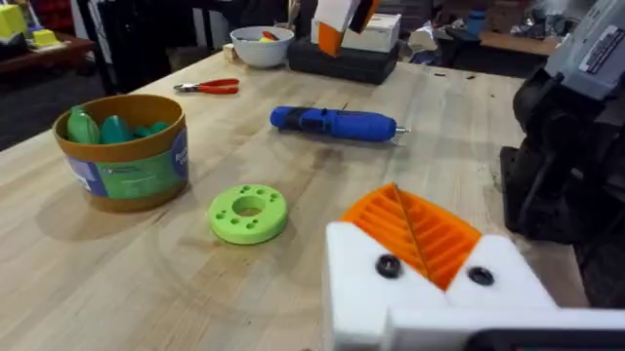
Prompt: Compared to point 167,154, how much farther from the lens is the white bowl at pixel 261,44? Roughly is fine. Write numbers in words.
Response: Three hundred ninety-eight millimetres.

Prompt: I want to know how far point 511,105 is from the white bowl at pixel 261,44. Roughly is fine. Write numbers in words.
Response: Five hundred forty-five millimetres.

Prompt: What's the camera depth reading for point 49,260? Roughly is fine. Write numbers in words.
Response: Three hundred sixty-four millimetres.

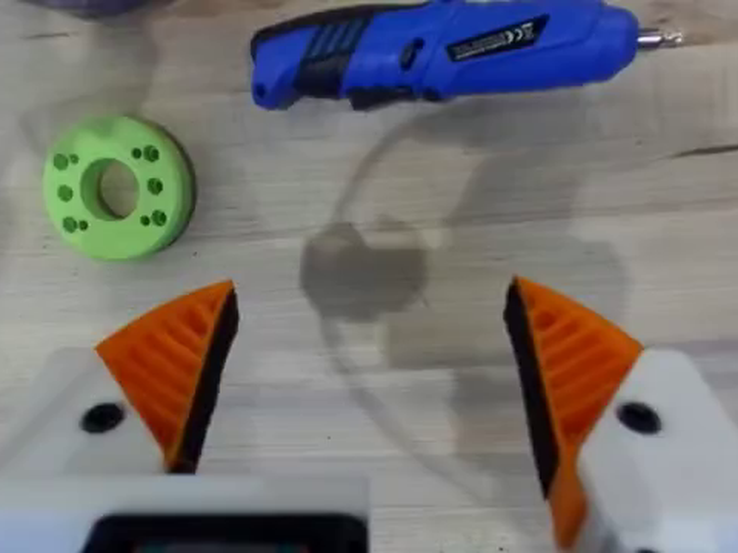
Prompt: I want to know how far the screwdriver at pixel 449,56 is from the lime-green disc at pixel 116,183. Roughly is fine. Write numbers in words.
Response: Two hundred nineteen millimetres.

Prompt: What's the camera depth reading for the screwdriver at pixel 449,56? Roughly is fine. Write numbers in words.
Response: Two hundred eighty-eight millimetres.

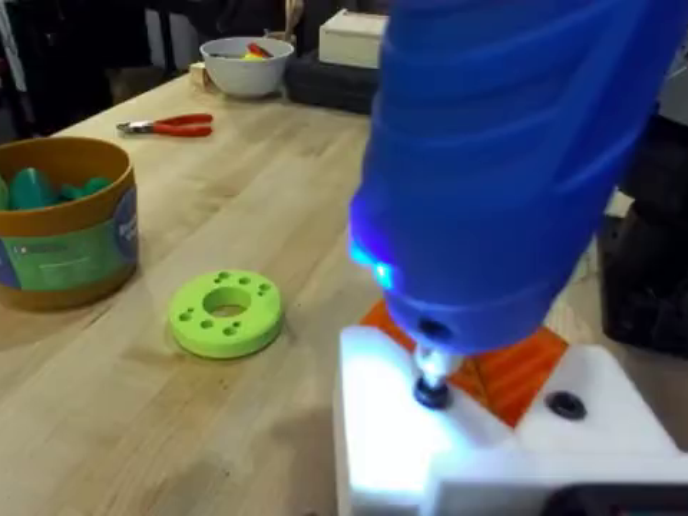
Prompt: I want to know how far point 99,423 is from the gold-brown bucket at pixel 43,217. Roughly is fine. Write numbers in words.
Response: One hundred forty-eight millimetres.

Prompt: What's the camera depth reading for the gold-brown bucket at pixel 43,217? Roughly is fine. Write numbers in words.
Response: Three hundred fifty-six millimetres.

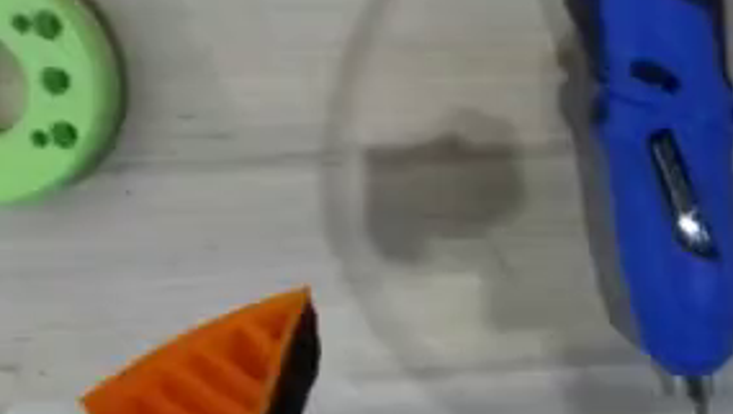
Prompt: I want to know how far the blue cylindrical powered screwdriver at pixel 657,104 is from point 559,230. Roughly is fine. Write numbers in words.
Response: Seventy-three millimetres.

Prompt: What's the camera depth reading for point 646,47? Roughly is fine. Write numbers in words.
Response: Three hundred thirteen millimetres.

